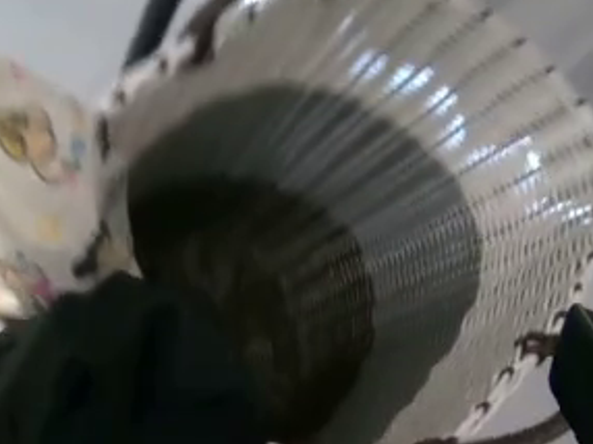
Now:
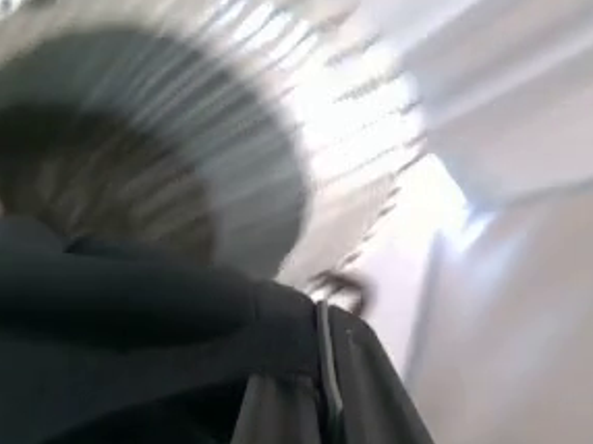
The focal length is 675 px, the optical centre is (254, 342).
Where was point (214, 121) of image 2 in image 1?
[372, 174]
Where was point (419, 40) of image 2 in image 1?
[581, 63]
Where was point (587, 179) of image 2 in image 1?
out of view
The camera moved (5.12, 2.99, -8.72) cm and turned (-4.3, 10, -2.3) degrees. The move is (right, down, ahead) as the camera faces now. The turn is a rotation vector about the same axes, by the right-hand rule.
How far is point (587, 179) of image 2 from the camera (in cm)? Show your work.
In image 1: out of view, so can't triangulate
Estimated depth: about 123.0 cm
